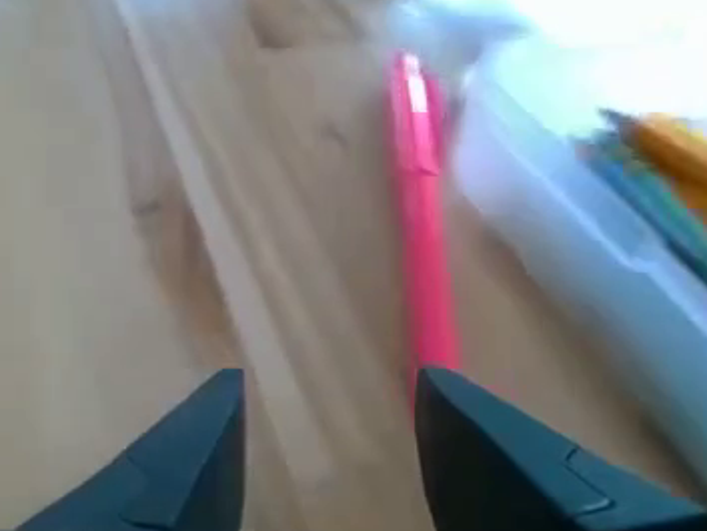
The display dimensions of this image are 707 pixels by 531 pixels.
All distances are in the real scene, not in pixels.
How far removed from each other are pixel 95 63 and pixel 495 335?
14.8cm

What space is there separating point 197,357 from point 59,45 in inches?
5.15

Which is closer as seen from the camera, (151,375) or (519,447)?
(519,447)

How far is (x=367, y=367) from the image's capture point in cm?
14.4

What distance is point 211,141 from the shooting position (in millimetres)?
186

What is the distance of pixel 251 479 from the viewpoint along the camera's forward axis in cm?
12.0

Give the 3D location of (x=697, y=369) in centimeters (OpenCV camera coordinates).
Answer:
(7.2, 2.2, 14.7)

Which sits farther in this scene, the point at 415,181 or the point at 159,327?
the point at 415,181

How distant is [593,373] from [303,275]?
69 millimetres

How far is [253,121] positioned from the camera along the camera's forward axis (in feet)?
0.642

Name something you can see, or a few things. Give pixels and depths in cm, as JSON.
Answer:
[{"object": "pink pen", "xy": [421, 221], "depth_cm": 16.8}]

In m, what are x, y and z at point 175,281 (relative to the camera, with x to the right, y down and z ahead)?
(-0.042, 0.004, 0.149)

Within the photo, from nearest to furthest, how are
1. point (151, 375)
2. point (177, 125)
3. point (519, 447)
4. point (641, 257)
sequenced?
point (519, 447), point (151, 375), point (641, 257), point (177, 125)

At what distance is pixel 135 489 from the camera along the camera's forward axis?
6.3 centimetres

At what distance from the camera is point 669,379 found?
15.0 cm

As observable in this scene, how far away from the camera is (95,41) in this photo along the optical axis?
20.9cm

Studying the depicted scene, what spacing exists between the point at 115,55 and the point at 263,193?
0.258 feet

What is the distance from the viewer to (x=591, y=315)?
0.537 feet
